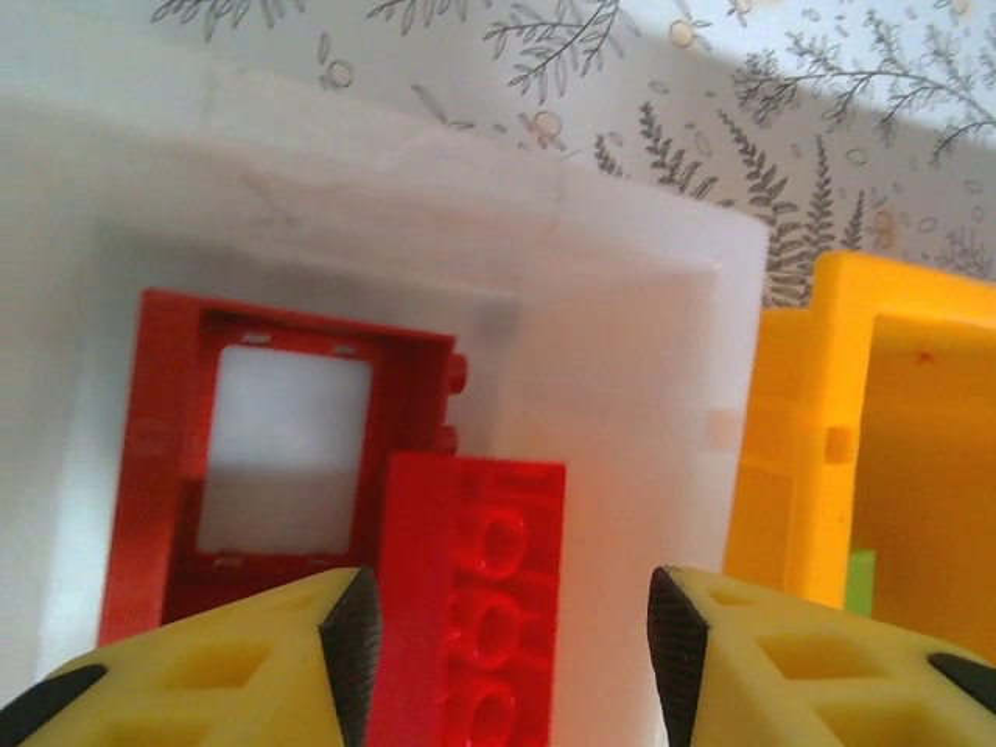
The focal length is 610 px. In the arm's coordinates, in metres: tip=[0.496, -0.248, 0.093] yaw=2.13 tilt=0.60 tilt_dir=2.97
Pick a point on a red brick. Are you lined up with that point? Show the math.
Red brick: pixel (483, 576)
Spot straight below the gripper: (479, 567)
Gap right in the image ≈ 0.001 m
Gap up in the image ≈ -0.002 m
Image right, in the arm's axes = (cos(yaw), sin(yaw)) = (cos(2.13), sin(2.13)) = (-0.531, 0.848)
Image up, in the arm's axes = (-sin(yaw), cos(yaw)) = (-0.848, -0.531)
Move = gap right · image right + gap up · image up = 0.001 · (-0.531, 0.848) + (-0.002) · (-0.848, -0.531) = (0.001, 0.002) m
New position = tip + move = (0.496, -0.248) + (0.001, 0.002) = (0.497, -0.246) m
Distance to move = √(0.001² + 0.002²) = 0.002 m
Lined up (within 0.02 m)? 0.002 < 0.02, so yes
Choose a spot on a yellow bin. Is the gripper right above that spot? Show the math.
Yellow bin: pixel (810, 436)
Spot straight below the gripper: (479, 567)
Gap right in the image ≈ 0.054 m
Gap up in the image ≈ 0.022 m
Image right, in the arm's axes = (cos(yaw), sin(yaw)) = (cos(2.13), sin(2.13)) = (-0.531, 0.848)
Image up, in the arm's axes = (-sin(yaw), cos(yaw)) = (-0.848, -0.531)
Move = gap right · image right + gap up · image up = 0.054 · (-0.531, 0.848) + 0.022 · (-0.848, -0.531) = (-0.047, 0.034) m
New position = tip + move = (0.496, -0.248) + (-0.047, 0.034) = (0.449, -0.214) m
Distance to move = √((-0.047)² + 0.034²) = 0.058 m
Lined up (within 0.02 m)? 0.058 ≥ 0.02, so no
